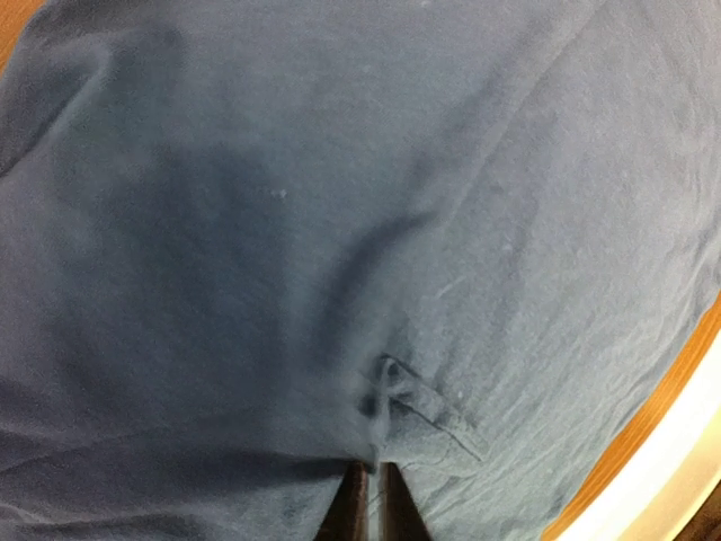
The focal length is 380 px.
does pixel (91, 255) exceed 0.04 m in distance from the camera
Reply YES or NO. YES
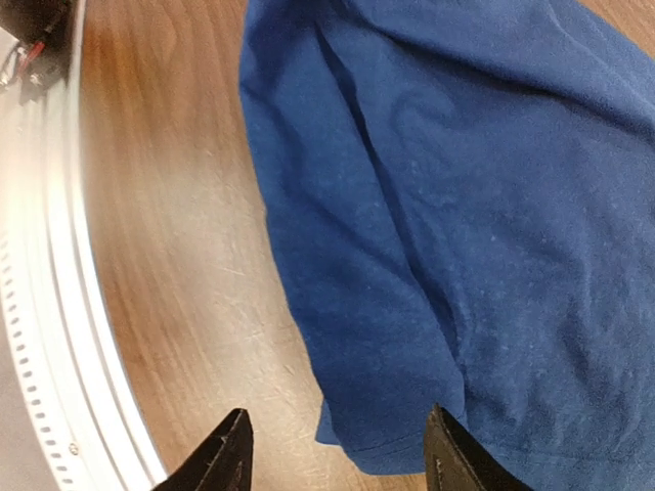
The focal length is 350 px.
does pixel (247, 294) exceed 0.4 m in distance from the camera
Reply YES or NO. NO
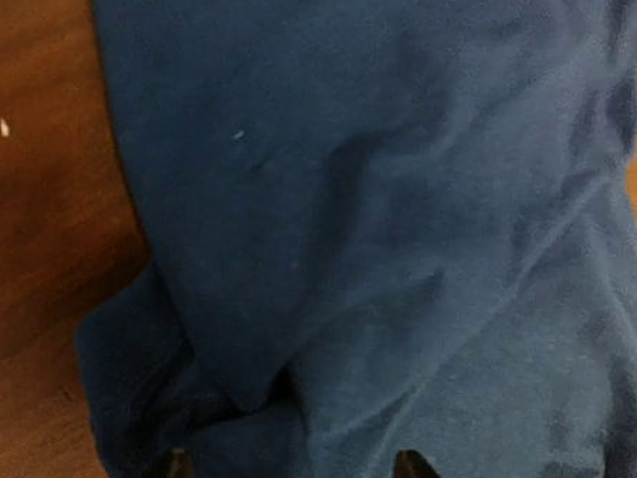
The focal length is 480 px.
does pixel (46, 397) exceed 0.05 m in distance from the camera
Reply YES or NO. YES
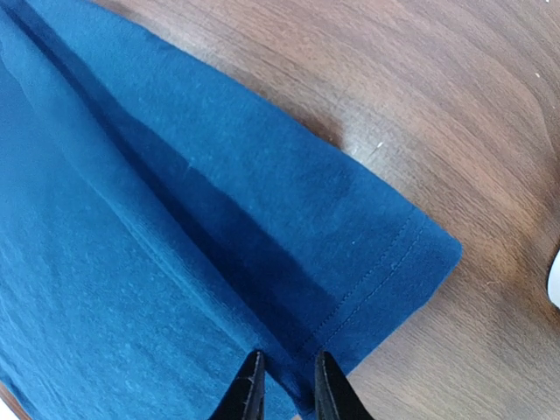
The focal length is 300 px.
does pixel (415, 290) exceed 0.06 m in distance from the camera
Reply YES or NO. YES
